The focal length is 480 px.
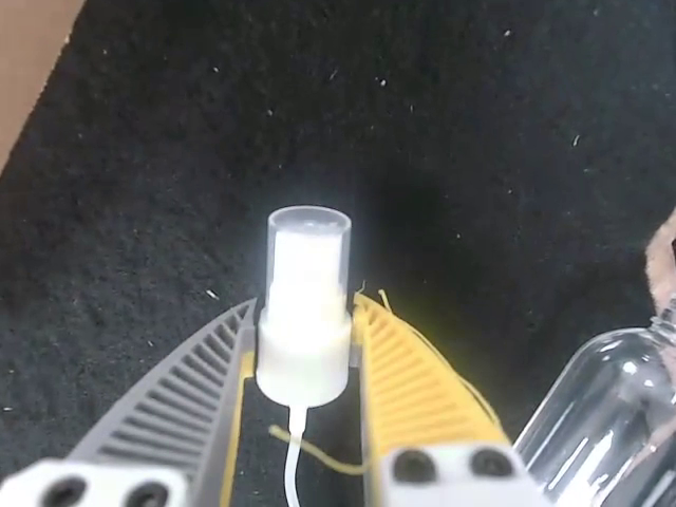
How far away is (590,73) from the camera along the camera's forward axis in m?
0.134

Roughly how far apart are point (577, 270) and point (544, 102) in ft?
0.169

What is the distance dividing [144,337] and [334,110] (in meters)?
0.093

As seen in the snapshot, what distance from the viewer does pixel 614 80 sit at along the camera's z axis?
0.135 meters

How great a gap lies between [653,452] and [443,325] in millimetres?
76

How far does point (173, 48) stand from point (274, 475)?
14.0 cm

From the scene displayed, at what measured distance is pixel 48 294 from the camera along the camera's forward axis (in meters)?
0.152

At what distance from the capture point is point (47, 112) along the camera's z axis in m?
0.140

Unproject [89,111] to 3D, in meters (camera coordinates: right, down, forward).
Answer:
(-0.068, -0.040, 0.139)

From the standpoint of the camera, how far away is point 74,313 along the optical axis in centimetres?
15.3

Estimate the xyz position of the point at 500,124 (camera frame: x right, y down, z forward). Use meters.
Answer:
(0.050, -0.036, 0.138)

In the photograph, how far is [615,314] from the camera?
0.150m

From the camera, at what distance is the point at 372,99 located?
0.137 m

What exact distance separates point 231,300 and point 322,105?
66mm

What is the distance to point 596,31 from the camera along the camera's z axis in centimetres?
13.2

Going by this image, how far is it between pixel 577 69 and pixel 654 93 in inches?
0.93

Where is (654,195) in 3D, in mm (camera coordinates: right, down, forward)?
(97, -16, 142)

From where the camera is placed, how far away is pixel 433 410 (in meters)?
0.092
